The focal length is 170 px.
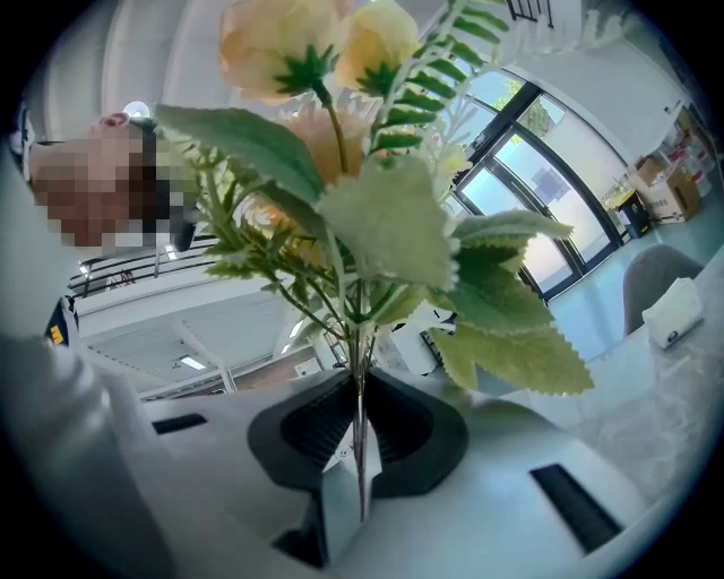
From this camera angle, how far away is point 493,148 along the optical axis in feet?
6.28

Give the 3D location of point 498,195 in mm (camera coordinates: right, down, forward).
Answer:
(2165, -1459, 2132)

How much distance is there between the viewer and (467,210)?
254.6cm

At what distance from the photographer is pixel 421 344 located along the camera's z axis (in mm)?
2961

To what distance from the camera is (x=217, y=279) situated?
1804 millimetres

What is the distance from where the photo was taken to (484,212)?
2.36 metres

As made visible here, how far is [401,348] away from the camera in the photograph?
127.71 inches

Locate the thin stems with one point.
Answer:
[360,424]

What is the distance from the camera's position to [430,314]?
10.138ft

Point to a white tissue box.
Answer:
(675,318)

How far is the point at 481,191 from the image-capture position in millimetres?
2307

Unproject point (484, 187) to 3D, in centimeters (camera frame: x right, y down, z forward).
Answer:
(200.8, -163.7, 225.0)

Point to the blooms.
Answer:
(344, 59)
